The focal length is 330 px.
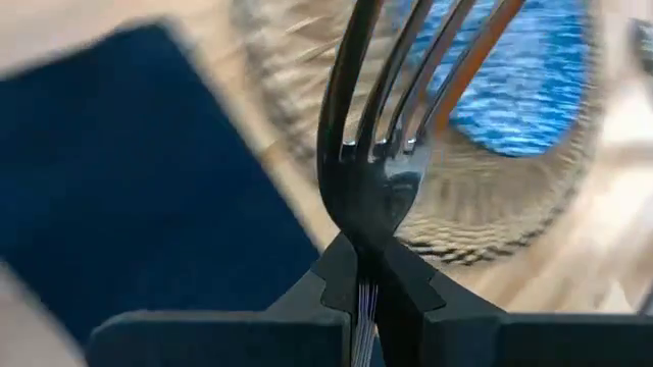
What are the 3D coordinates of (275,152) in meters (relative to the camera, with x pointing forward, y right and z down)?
(0.195, -0.031, -0.020)

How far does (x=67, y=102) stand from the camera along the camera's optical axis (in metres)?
0.151

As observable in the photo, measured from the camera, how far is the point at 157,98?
0.168m

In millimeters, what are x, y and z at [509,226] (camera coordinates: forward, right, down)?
(287, 158, 36)

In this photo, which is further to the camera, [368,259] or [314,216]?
[314,216]

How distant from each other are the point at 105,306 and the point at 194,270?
0.042m

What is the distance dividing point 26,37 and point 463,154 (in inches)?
10.72

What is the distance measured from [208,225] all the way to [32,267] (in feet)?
0.247

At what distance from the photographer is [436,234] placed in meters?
0.250

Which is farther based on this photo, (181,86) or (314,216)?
(314,216)

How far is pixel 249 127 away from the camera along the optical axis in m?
0.189

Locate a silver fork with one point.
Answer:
(383,153)

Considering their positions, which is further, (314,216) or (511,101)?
(511,101)

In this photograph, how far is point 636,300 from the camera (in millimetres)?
378

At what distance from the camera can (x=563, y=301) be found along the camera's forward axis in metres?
0.319

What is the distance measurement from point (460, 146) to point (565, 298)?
199mm

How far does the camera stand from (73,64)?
153 millimetres

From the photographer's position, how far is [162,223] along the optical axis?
16.8 centimetres
